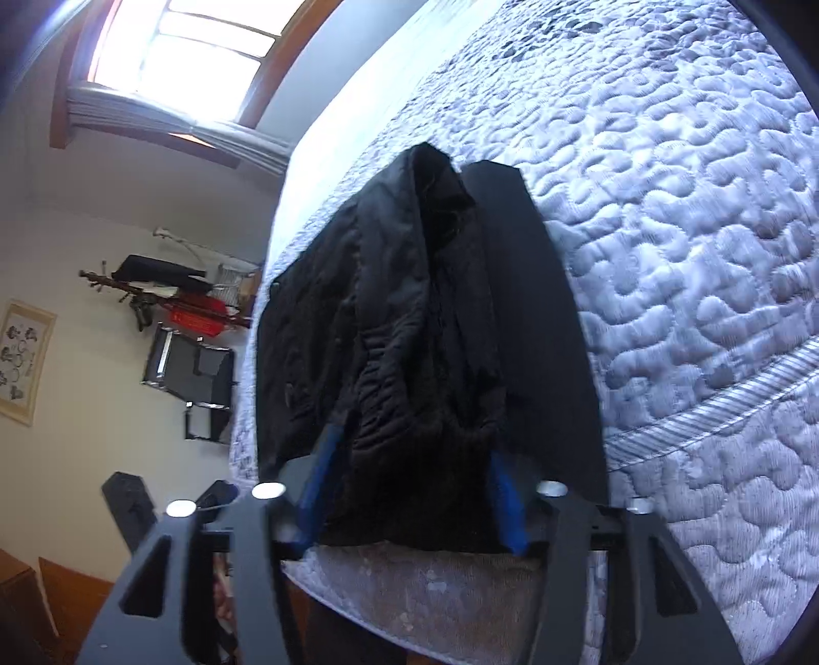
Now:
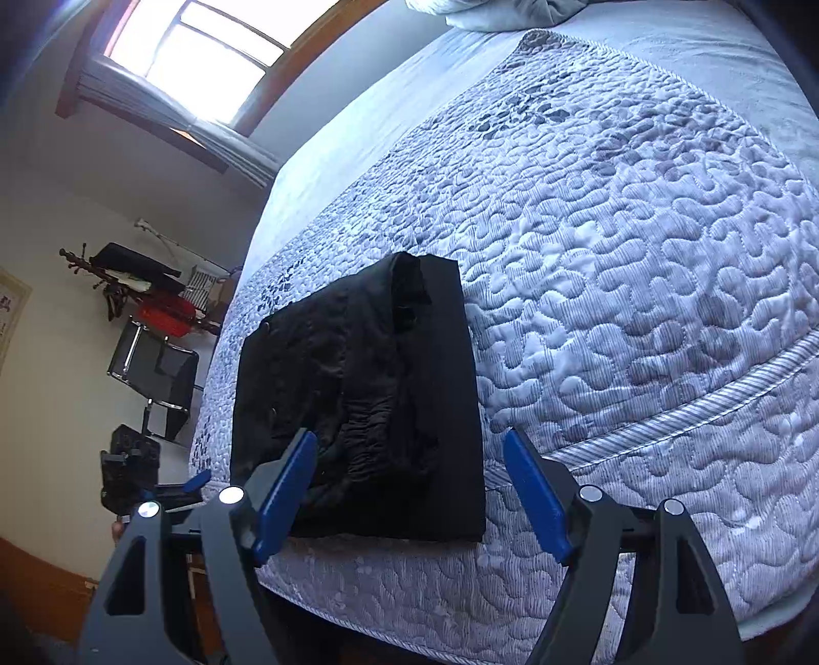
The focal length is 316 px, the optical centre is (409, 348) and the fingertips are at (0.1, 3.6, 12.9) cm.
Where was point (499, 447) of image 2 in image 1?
[622, 409]
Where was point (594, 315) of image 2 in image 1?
[718, 214]
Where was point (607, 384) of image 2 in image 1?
[752, 304]
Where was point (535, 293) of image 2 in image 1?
[636, 194]
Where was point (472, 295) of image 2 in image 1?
[549, 211]
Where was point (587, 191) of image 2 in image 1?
[656, 86]
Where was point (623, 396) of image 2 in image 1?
[771, 318]
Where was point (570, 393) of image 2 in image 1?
[711, 319]
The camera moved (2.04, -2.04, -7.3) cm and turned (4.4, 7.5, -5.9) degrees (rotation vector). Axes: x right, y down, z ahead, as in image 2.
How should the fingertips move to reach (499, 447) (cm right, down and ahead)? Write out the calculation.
Same point in image 1: (622, 409)
Lens distortion: too large to triangulate
Estimated depth ≈ 21.0 cm
Right of the camera ≈ 6.4 cm
Down from the camera ≈ 7.0 cm
Offset = (right, down, depth) - fingertips = (6.4, 7.0, 21.0) - (0.1, 3.6, 12.9) = (6.3, 3.4, 8.1) cm
If I closed now, would that point be between the fingertips? no
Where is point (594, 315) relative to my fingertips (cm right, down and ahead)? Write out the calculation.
Same point in image 1: (718, 214)
Lens distortion: too large to triangulate
Estimated depth ≈ 18.1 cm
Right of the camera ≈ 12.1 cm
Down from the camera ≈ -2.2 cm
Offset = (right, down, depth) - fingertips = (12.1, -2.2, 18.1) - (0.1, 3.6, 12.9) = (12.0, -5.8, 5.2) cm
If I closed now, would that point be between the fingertips? no
